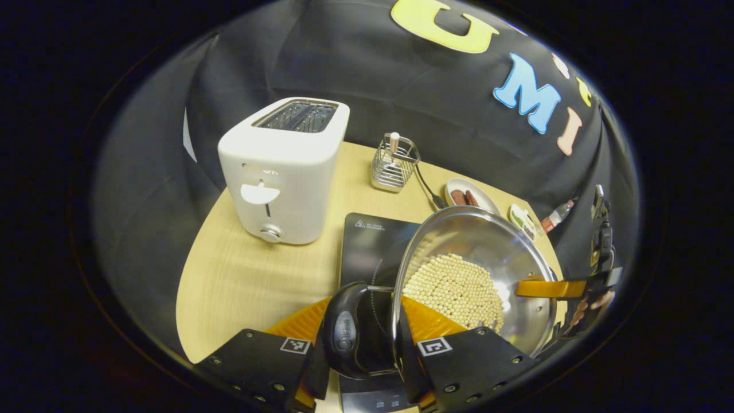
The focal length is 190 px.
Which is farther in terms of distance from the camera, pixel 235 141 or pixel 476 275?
pixel 476 275

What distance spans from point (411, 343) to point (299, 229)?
19.8 cm

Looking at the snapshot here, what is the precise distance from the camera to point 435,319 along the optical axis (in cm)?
8.9

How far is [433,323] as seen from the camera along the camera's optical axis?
85mm

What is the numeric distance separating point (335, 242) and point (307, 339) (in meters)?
0.21

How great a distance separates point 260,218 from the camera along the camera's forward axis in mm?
198

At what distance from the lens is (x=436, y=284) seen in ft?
0.61

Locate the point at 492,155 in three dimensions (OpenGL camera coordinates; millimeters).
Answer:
(507, 254, -582)

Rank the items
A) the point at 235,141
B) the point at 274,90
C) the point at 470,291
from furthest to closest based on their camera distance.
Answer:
the point at 274,90 > the point at 470,291 > the point at 235,141

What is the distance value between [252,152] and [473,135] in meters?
0.70

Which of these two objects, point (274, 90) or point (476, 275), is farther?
point (274, 90)

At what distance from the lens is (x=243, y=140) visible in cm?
12.8

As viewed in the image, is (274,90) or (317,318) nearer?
(317,318)

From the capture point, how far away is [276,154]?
5.18 inches

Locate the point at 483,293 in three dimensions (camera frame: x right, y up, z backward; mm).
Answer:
(162, -132, -193)

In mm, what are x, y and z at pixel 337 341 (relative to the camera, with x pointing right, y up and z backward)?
(-16, -82, -76)

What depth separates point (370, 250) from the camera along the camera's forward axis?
9.27 inches

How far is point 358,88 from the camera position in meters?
0.40

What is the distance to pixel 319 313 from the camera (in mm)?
100

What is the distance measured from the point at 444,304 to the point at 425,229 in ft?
0.35

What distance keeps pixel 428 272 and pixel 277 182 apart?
0.20 m

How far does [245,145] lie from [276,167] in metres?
0.04

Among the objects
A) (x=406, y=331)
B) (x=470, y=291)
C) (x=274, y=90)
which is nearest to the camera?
(x=406, y=331)
